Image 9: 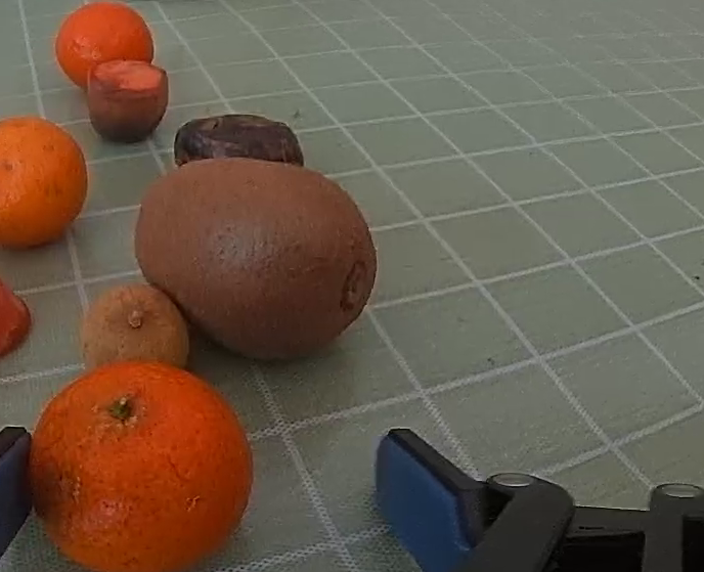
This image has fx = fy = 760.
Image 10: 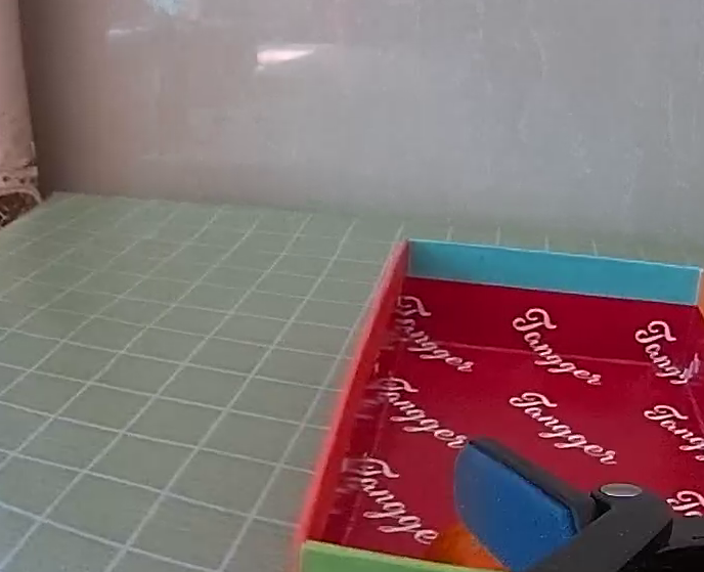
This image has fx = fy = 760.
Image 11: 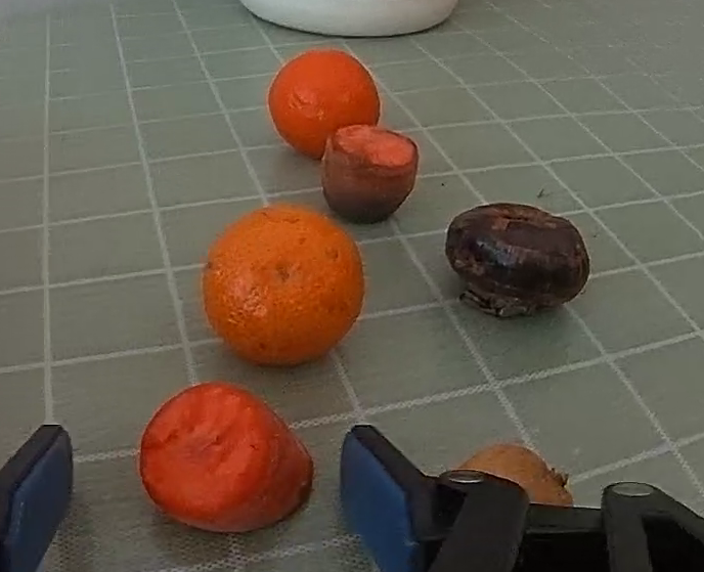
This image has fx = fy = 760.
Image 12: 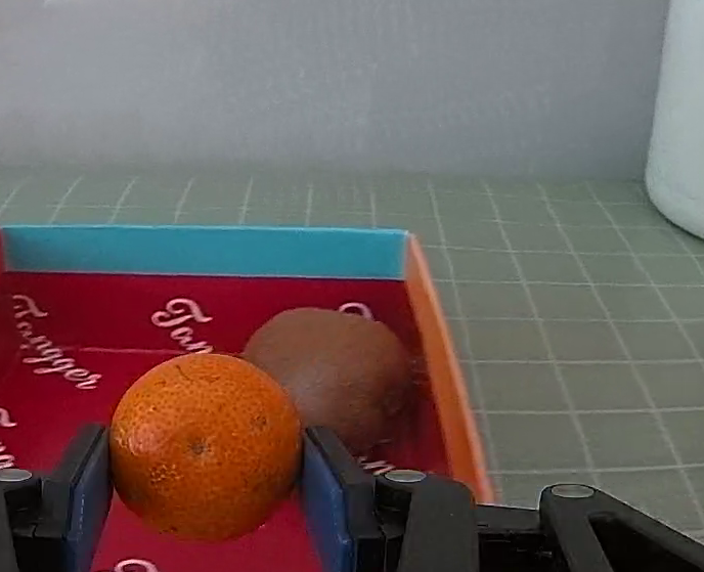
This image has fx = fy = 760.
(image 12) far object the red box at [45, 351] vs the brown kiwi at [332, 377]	red box
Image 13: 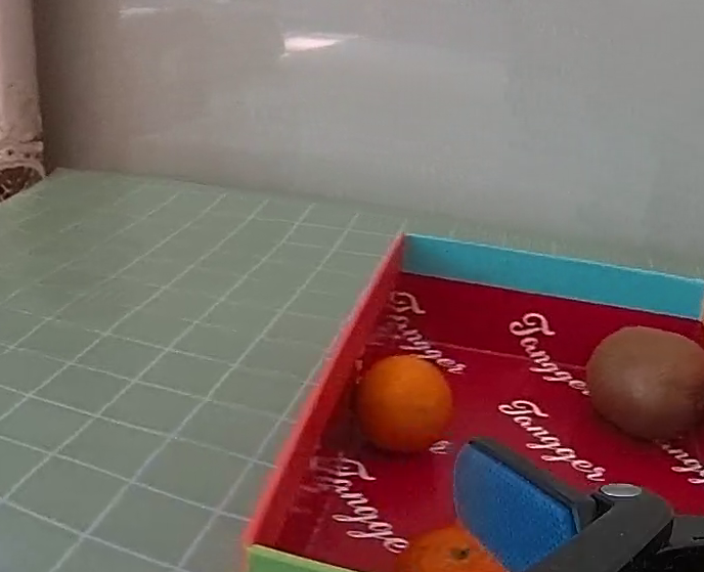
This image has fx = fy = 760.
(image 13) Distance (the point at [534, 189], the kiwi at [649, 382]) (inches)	12
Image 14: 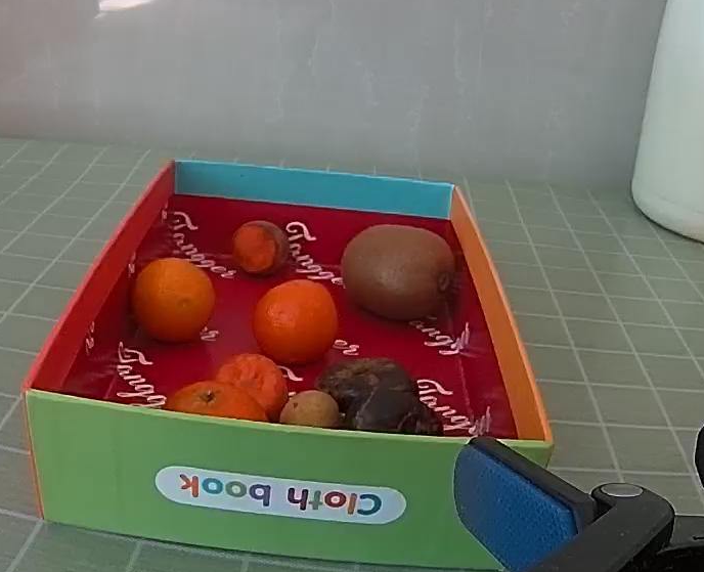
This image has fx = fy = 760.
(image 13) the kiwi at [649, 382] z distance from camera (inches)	12
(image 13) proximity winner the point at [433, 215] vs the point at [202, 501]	point at [202, 501]
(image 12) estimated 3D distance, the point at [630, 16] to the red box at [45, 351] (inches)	16
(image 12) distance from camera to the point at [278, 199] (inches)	17
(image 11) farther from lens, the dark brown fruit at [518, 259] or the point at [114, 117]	point at [114, 117]
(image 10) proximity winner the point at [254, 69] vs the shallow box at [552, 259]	shallow box at [552, 259]
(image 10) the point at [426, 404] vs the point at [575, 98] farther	point at [575, 98]
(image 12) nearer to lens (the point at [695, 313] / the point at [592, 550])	point at [592, 550]
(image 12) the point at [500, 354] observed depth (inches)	13
